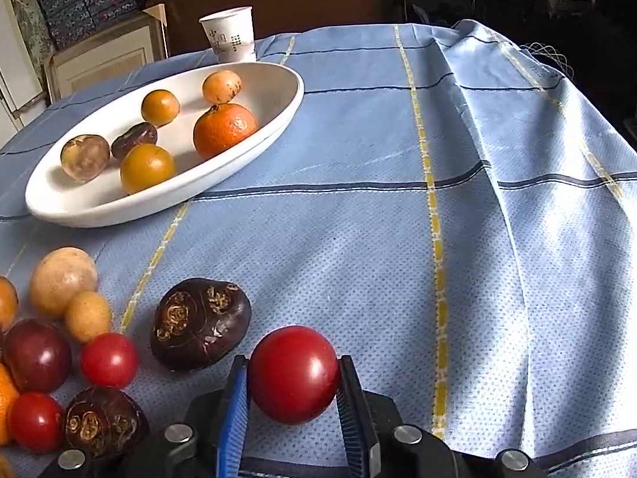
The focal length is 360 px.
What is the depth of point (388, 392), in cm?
13.3
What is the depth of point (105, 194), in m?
0.256
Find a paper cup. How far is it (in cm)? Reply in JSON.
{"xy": [228, 30], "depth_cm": 39.1}
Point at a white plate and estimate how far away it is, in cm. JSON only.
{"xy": [270, 94], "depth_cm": 30.1}
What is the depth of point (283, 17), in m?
1.024
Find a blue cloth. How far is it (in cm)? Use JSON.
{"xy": [446, 210], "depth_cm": 18.8}
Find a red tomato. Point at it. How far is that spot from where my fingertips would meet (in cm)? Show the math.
Where the fingertips would meet: pixel (297, 374), depth ≈ 12.9 cm
Red tomato: pixel (293, 376), depth ≈ 10.9 cm
Ahead = object depth − fingertip depth = 10.9 − 12.9 = -2.0 cm
Right of the fingertips ≈ -0.1 cm
Down from the fingertips ≈ -0.5 cm
Straight-line distance = √(ahead² + right² + down²) = √((-2.0)² + (-0.1)² + (-0.5)²) = 2.1 cm
